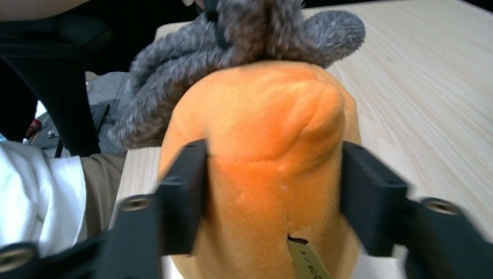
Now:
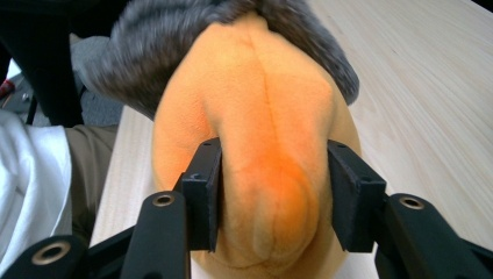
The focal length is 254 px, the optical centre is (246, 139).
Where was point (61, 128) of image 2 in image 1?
[77, 158]
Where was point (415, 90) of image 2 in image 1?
[414, 94]
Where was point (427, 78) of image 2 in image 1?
[425, 82]
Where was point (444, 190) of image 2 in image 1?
[449, 191]
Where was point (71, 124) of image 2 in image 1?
[88, 154]
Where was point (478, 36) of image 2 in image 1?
[477, 37]
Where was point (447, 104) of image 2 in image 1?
[447, 105]
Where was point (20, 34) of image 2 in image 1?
[43, 76]
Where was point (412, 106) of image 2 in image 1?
[411, 110]
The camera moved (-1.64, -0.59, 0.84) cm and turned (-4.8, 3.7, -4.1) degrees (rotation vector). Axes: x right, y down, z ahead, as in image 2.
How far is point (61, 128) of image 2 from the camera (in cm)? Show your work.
Same point in image 1: (77, 158)
Lens distortion: small
Without the rotation = (77, 158) rotated by (4.8, -3.7, 4.1) degrees = (52, 124)
Shift in x = 52 - 61 = -9 px, too small to triangulate
Depth by eye ≈ 32.6 cm
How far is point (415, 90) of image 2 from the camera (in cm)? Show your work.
Same point in image 1: (414, 94)
Lens distortion: small
Without the rotation = (414, 94) rotated by (4.8, -3.7, 4.1) degrees = (397, 85)
Shift in x = 397 - 415 = -18 px
Pixels from centre = 397 - 246 = 151 px
Depth = (focal length * move right - pixels from centre * move ahead) / shift = (254 * (-1.64) - 151 * 0.84) / (-18) = (-416.56 - 126.84) / (-18) = -543.4 / (-18) = 30.2 cm
